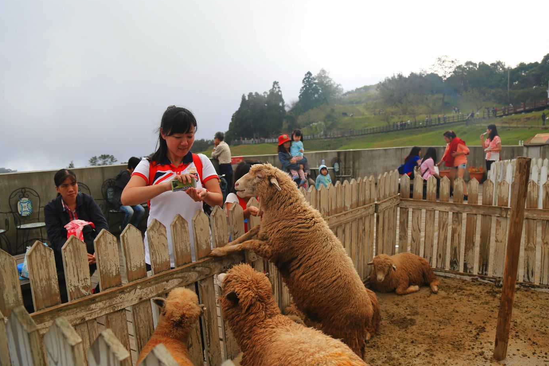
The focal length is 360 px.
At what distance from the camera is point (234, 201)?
156 inches

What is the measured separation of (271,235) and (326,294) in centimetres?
70

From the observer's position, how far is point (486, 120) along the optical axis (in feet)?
132

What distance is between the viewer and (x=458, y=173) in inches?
420

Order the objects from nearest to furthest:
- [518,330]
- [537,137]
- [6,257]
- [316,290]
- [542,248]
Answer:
[6,257] → [316,290] → [518,330] → [542,248] → [537,137]

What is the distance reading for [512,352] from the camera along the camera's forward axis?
143 inches

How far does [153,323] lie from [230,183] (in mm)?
8393

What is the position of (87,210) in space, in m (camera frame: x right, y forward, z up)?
(-1.96, 3.81, -0.29)

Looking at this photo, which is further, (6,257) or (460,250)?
(460,250)

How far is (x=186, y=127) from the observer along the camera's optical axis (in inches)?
108

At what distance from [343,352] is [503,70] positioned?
56.2 m

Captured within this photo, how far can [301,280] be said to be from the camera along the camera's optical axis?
10.2 ft

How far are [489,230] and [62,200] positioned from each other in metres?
5.70

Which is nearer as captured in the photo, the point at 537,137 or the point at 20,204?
the point at 20,204

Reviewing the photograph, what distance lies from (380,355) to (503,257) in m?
2.87

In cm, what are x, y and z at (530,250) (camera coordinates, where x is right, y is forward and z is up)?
(370, 515, -98)

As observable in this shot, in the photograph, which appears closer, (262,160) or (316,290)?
(316,290)

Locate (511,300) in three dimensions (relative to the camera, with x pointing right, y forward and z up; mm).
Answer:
(2263, 3384, -1128)

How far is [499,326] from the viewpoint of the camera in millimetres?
3466

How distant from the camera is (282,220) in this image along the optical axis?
3131 mm

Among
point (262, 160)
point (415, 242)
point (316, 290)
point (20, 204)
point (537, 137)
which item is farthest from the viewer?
point (537, 137)

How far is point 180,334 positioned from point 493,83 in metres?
54.6

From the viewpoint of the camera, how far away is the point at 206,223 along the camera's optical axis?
286 cm
